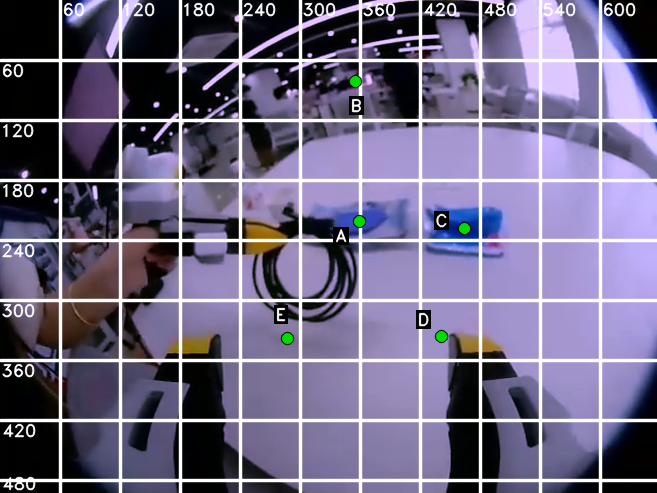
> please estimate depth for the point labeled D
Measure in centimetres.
20.9 centimetres
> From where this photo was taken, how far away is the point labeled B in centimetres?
256.4 centimetres
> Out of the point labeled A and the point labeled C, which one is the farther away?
The point labeled A
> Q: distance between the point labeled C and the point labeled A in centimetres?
18.7 centimetres
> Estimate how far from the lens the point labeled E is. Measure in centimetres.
26.8 centimetres
